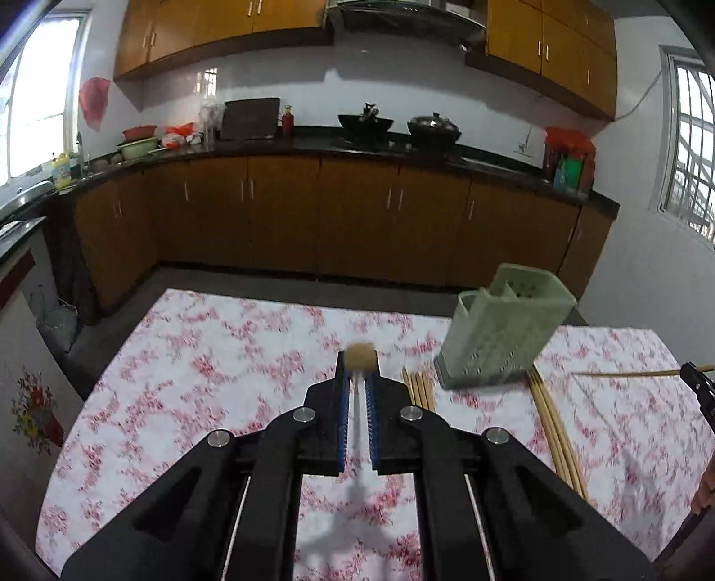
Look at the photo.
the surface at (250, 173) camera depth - 124 centimeters.
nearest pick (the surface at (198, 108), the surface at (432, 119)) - The surface at (432, 119).
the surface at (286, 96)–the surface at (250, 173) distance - 73 centimeters.
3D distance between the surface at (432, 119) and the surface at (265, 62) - 119 centimeters.
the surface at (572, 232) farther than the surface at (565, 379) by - 100 centimeters.
